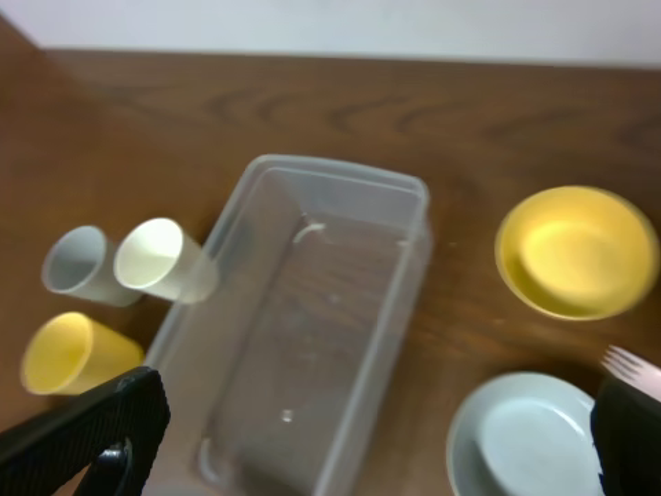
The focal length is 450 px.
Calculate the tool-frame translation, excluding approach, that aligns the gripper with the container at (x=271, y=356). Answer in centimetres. Left by 10.3 cm, then down by 21.4 cm.
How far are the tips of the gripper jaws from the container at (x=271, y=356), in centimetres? Approx. 37.4 cm.
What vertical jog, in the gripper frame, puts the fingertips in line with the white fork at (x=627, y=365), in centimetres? Down by 16.3 cm.
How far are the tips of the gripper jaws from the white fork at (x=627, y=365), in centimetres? Approx. 33.5 cm.
